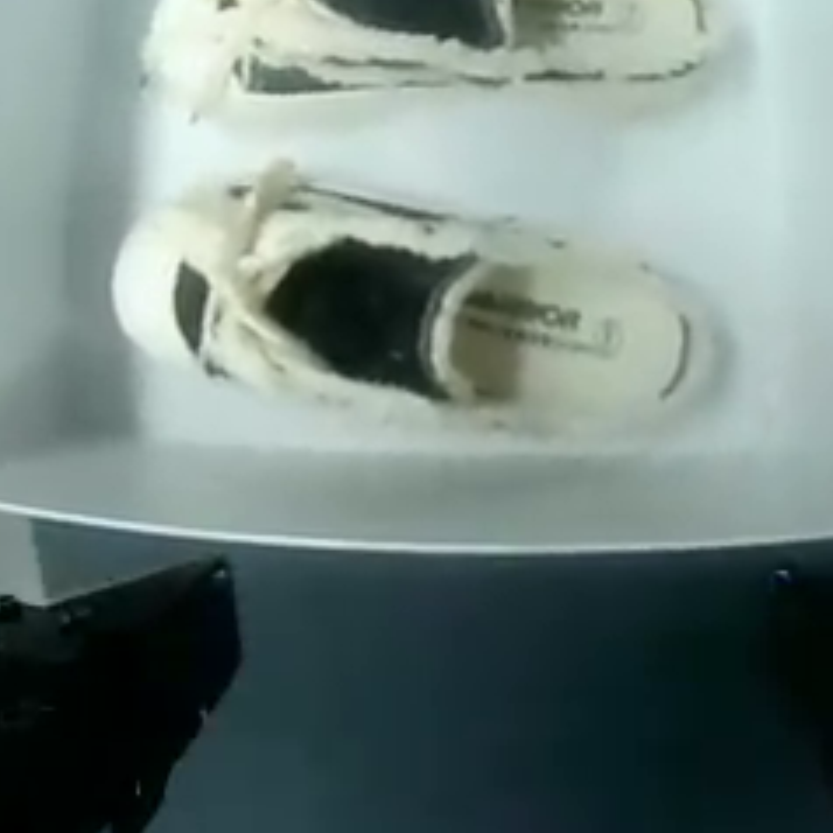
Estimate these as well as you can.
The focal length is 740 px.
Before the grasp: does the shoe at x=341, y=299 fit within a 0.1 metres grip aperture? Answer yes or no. yes
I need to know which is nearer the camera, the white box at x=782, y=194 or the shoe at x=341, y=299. That's the shoe.
